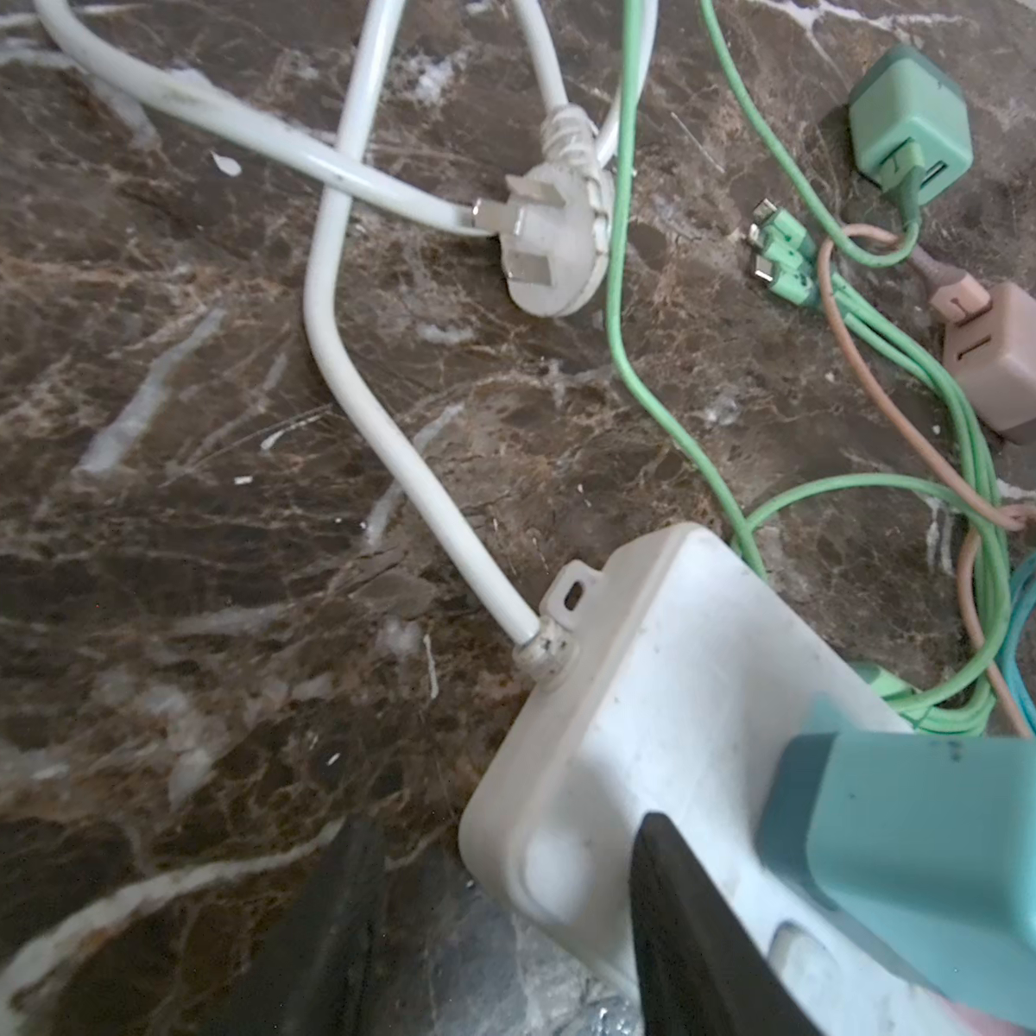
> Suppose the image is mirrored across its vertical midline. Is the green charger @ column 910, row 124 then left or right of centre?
Left.
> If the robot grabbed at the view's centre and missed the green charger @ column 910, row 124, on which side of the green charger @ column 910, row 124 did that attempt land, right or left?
Left.
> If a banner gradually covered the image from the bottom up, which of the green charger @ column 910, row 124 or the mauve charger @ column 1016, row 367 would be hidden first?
The mauve charger.
